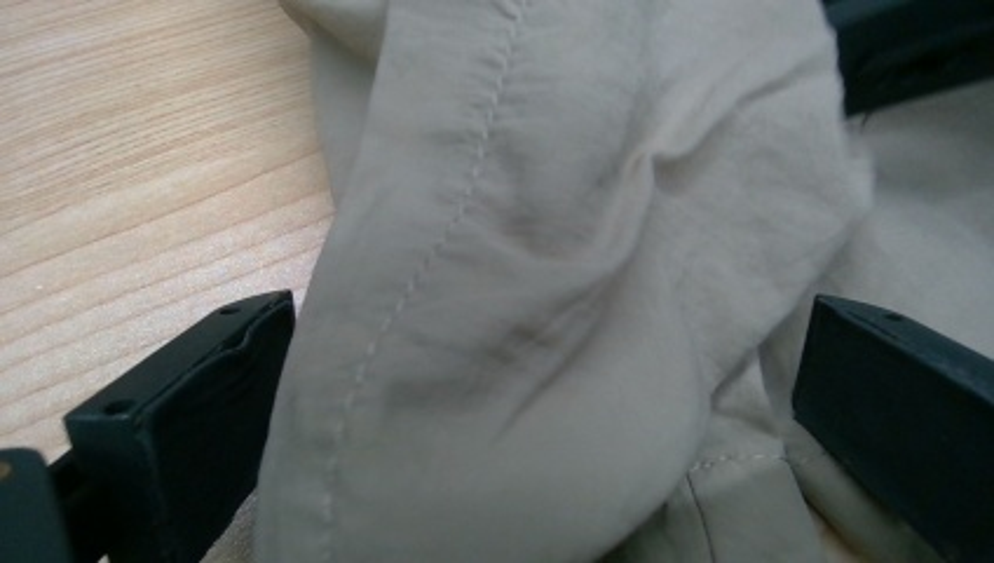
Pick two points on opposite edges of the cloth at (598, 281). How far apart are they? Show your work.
Real size ≈ 8.7 cm
Edges: (312, 281), (814, 281)
Apparent size = 814 - 312 = 502 px
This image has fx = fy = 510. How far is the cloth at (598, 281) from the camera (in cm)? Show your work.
Distance = focal length × real size / apparent size = 510 × 8.7 / 502 = 8.8 cm
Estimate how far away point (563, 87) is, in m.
0.093
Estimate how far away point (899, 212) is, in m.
0.099
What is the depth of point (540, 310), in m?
0.082
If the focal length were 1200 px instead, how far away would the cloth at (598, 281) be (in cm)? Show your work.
Distance = focal length × real size / apparent size = 1200 × 8.7 / 502 = 20.8 cm
